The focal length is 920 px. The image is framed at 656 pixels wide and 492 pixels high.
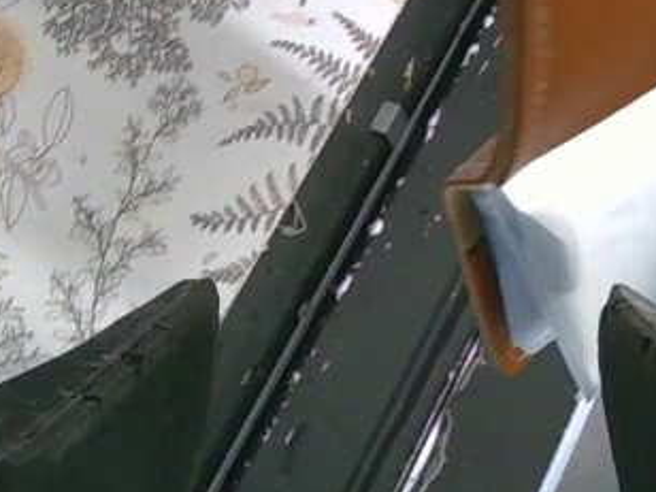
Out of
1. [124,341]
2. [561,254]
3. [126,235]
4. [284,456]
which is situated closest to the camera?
[124,341]

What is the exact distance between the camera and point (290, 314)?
13.66 inches

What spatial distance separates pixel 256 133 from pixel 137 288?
0.230ft

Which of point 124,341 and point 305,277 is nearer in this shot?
point 124,341

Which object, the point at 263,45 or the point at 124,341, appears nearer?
the point at 124,341

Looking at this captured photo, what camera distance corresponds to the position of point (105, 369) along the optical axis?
0.11 m

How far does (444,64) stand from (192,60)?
10.4 cm

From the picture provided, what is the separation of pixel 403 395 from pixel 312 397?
38mm

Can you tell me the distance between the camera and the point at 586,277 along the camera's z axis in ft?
0.48

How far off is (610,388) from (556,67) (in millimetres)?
67

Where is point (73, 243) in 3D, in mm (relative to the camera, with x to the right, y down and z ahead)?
(-84, -1, 317)

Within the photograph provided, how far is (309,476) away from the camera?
34.8cm

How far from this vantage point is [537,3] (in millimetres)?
75

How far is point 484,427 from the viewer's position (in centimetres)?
37.2

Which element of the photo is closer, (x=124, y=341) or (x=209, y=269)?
(x=124, y=341)

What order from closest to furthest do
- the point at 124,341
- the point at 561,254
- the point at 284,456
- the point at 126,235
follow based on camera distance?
the point at 124,341
the point at 561,254
the point at 126,235
the point at 284,456

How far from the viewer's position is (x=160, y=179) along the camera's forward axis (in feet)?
1.07

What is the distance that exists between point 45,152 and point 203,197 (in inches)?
2.16

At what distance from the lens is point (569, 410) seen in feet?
1.27

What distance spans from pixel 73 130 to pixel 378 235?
0.12m

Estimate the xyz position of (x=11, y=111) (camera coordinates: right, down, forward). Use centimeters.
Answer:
(-10.3, -4.4, 30.9)

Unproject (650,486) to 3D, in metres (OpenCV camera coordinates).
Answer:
(0.040, 0.030, 0.113)

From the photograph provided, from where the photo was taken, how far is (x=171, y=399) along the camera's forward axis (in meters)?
0.12
